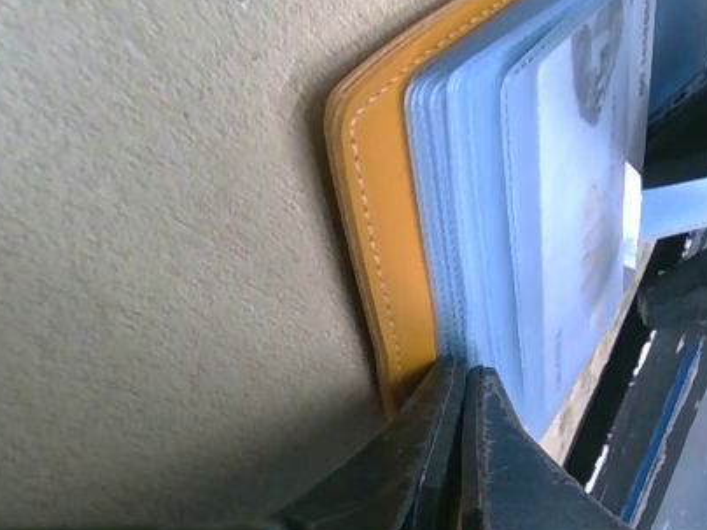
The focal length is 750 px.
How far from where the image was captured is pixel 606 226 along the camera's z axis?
0.532 feet

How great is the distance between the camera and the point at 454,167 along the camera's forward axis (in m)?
0.12

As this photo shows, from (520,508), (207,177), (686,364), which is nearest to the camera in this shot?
(520,508)

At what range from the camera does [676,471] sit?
348 mm

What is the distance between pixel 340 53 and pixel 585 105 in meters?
0.05

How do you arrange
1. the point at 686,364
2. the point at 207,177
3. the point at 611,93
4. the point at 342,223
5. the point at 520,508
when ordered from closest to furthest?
the point at 520,508 < the point at 207,177 < the point at 342,223 < the point at 611,93 < the point at 686,364

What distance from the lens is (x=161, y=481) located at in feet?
0.35

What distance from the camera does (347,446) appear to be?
0.452 ft

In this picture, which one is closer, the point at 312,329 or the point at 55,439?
the point at 55,439

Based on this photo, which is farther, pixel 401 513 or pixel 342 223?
pixel 342 223

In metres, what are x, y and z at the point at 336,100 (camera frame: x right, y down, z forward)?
(-0.002, -0.022, 0.105)

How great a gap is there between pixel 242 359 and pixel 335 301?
0.061ft

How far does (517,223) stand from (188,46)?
0.07 meters

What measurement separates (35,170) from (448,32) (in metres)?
0.06

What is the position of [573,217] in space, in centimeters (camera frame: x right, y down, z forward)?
(4.4, -0.9, 14.5)

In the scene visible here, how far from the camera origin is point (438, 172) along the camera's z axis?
11.6 cm

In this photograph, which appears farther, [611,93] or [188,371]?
[611,93]

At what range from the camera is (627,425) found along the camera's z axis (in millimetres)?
268

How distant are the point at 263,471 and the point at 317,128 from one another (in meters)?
0.05

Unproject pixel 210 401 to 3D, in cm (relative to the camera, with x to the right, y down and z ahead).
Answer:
(-1.9, 1.9, 10.9)

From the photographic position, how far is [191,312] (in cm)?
10.2

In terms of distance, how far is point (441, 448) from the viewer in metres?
0.10

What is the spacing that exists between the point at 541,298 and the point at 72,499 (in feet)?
0.29
